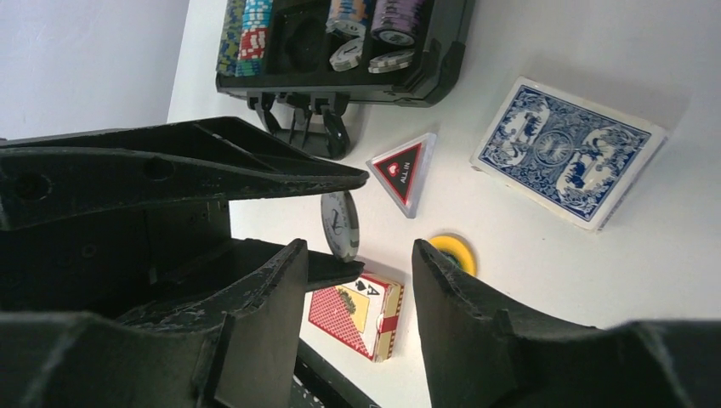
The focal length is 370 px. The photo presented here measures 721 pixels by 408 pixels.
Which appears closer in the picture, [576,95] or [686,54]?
[686,54]

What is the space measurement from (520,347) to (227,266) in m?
0.152

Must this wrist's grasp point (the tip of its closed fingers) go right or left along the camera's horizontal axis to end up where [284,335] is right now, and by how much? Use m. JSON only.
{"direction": "left", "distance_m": 0.020}

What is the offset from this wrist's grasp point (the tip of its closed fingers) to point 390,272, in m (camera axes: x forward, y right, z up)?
(0.170, 0.025, -0.043)

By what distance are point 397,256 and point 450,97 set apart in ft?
0.455

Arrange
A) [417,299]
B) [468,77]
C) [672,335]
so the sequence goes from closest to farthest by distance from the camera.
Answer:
1. [672,335]
2. [417,299]
3. [468,77]

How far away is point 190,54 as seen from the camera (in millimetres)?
680

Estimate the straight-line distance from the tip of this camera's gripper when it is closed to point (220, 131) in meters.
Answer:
0.085

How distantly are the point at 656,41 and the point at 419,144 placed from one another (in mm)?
160

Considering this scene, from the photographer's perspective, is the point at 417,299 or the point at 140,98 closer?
the point at 417,299

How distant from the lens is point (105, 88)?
27.95 inches

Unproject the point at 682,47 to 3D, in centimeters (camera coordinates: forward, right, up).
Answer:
(19.8, 17.4, 8.6)

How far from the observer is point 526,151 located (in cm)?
23.2

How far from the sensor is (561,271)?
0.228 m

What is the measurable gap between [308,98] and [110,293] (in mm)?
270

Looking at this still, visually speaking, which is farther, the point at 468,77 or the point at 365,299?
the point at 365,299

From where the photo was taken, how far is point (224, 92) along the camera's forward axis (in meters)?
0.464

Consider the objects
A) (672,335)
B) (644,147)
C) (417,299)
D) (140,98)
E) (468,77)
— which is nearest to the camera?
(672,335)

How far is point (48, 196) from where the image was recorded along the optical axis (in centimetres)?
10.6

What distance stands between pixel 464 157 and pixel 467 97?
1.86 inches

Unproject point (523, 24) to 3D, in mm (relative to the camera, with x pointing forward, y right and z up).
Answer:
(258, 113, 128)

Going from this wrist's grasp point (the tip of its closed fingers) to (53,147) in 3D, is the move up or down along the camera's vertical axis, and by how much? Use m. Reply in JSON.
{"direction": "up", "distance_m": 0.033}

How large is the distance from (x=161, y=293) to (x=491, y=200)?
21.3 centimetres

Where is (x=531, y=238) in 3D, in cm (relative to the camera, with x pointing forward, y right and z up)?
(24.3, 11.2, -2.3)

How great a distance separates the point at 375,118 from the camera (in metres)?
0.348

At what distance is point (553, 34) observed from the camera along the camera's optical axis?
24.4 centimetres

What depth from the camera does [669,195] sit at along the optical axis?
0.196 meters
